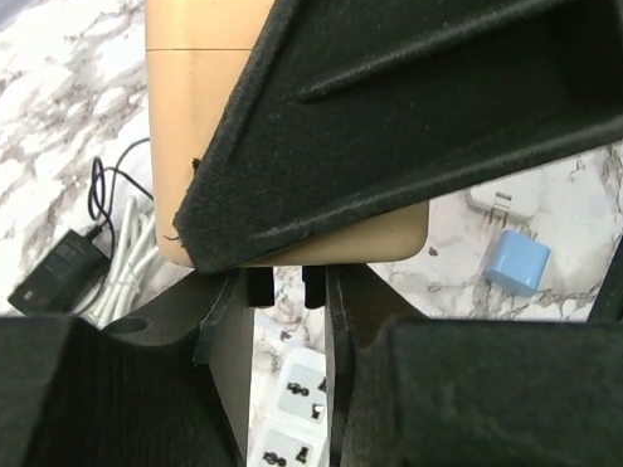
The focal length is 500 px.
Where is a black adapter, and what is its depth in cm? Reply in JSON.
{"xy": [76, 264], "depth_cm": 40.9}
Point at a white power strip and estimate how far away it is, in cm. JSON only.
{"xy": [291, 441], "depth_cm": 35.8}
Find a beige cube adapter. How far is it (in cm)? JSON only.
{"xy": [204, 16], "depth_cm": 8.9}
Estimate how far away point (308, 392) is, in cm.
37.4
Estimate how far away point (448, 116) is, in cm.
8.9
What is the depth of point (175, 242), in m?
0.099
